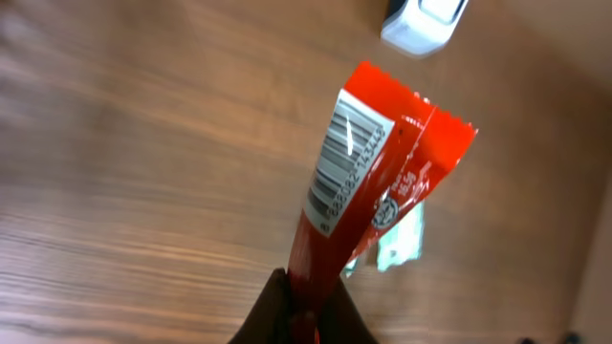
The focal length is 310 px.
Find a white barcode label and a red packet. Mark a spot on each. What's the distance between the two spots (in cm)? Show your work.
White barcode label: at (360, 128), depth: about 7.3 cm
Red packet: at (396, 142), depth: about 7.1 cm
Offset across the image: about 0.9 cm
Depth offset = 7.3 - 7.1 = 0.2 cm
Straight-line distance = sqrt(offset across the image^2 + depth offset^2) = sqrt(0.9^2 + 0.2^2) = 0.9 cm
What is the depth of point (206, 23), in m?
0.35
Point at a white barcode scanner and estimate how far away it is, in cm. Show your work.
Location: (422, 20)
Opposite edges: (382, 28), (453, 28)
Span in the image = 453 - 382 = 71 px
True span: about 9.5 cm
Distance = focal length * true span / span in the image = 310 * 9.5 / 71 = 41.5 cm
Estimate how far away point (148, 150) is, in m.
0.34
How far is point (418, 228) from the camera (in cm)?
48.7
